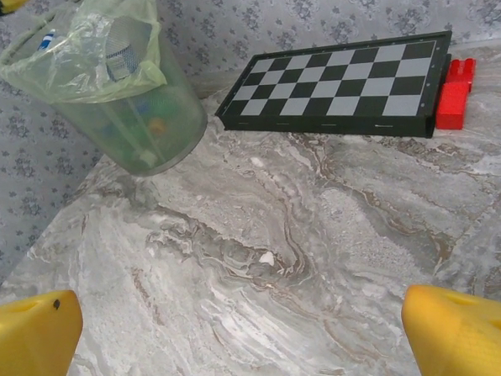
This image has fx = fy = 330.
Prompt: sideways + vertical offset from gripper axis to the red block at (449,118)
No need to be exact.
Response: 27 cm to the right, 3 cm down.

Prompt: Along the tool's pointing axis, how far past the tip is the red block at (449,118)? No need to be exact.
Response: Roughly 34 cm.

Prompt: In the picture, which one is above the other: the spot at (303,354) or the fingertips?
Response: The fingertips.

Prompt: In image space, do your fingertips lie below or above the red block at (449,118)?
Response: Below.

